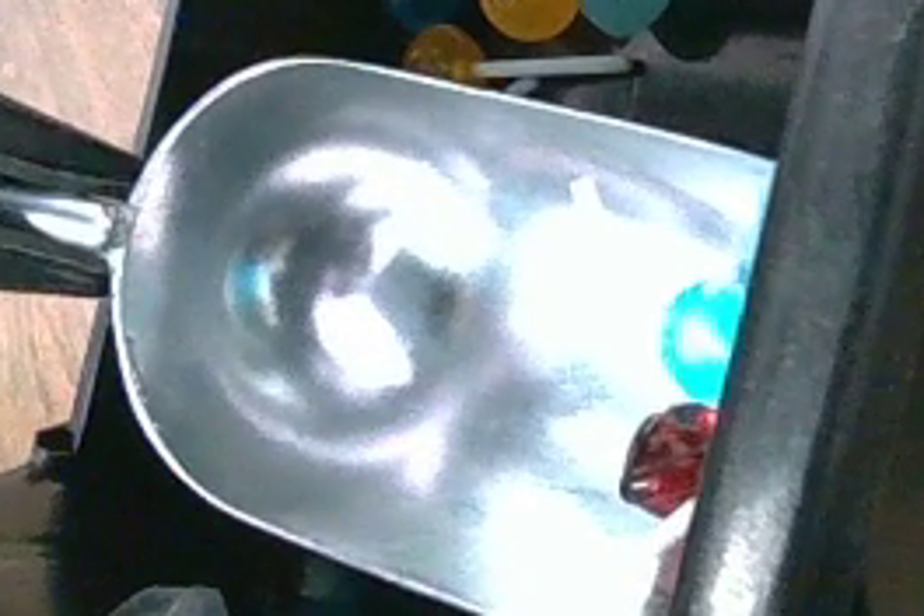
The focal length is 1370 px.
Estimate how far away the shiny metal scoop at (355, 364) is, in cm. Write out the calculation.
True size ~ 5.8 cm
Opposite edges: (310, 548), (425, 79)
Size in pixels = sqrt((425 - 310)**2 + (548 - 79)**2) = 483 px
Distance from the camera = focal length * true size / size in pixels = 1370 * 5.8 / 483 = 16.5 cm
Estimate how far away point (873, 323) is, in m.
0.077
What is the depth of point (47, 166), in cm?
17.9
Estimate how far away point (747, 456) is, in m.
0.080
